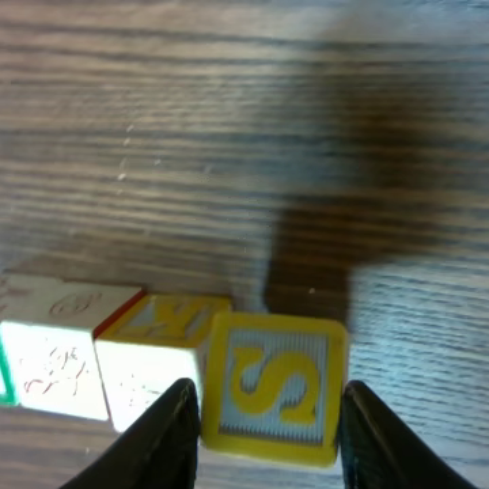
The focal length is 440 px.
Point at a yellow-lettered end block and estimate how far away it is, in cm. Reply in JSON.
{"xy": [276, 353], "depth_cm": 9.8}
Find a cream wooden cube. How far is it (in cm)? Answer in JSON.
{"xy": [152, 345], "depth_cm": 11.3}
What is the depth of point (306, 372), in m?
0.096
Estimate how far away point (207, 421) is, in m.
0.098
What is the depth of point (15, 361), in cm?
12.6
